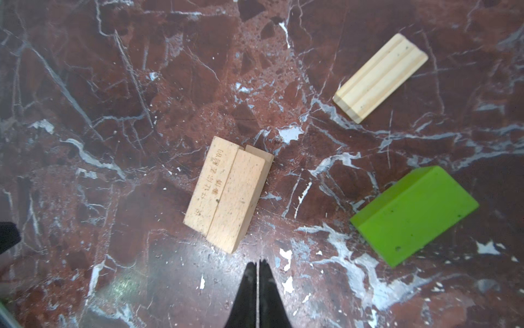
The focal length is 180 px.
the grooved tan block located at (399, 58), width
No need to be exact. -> 0.03 m
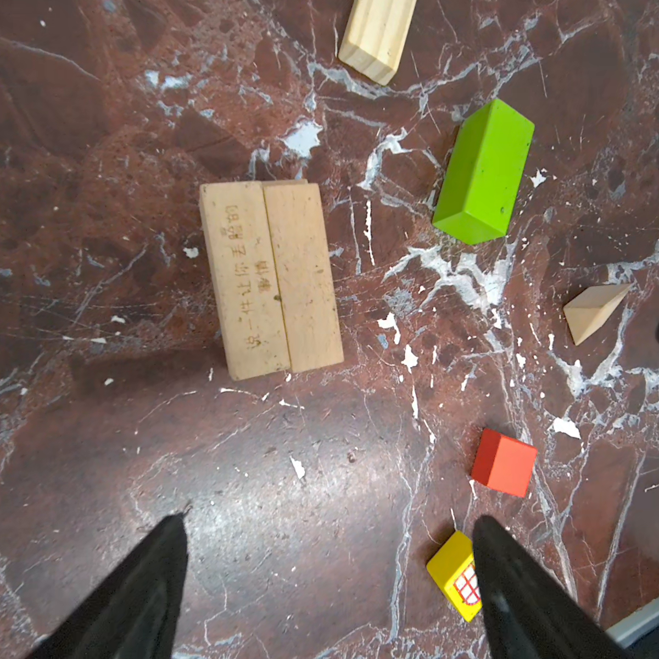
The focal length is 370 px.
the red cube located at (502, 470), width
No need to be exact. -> 0.03 m
